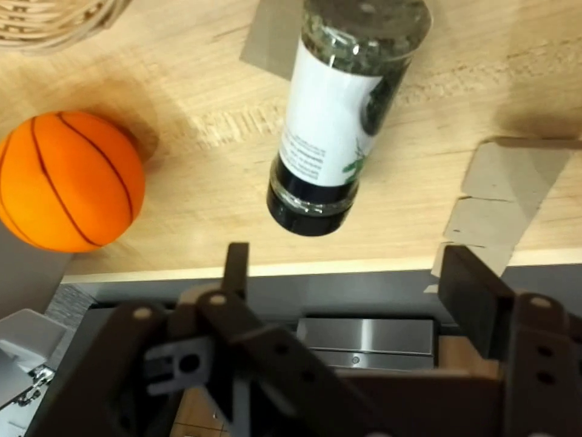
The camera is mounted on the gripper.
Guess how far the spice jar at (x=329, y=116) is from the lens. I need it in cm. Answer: 17.9 cm.
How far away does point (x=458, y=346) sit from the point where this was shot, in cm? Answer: 221.5 cm.
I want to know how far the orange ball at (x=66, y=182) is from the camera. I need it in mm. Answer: 232 mm.
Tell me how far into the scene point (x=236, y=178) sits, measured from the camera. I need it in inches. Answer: 12.1 in.
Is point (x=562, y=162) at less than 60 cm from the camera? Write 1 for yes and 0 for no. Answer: 1
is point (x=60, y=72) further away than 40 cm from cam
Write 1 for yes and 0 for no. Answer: 0
